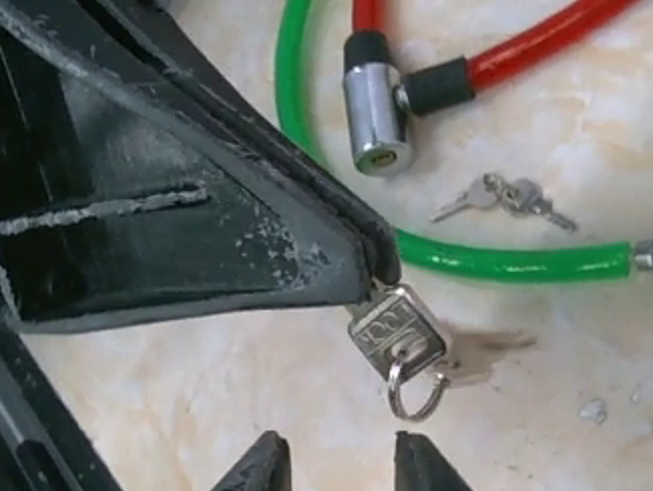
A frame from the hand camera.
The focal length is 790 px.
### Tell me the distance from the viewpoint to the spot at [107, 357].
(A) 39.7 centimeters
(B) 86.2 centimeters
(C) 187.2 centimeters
A

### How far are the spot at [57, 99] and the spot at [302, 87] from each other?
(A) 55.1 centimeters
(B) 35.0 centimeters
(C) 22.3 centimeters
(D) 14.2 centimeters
C

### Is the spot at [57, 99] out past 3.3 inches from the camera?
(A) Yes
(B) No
A

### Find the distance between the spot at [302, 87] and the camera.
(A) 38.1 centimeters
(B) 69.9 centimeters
A

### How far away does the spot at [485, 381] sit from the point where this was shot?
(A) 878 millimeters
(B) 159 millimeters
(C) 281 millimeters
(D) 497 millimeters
C

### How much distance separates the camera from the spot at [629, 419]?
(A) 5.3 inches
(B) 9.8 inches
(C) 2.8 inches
B

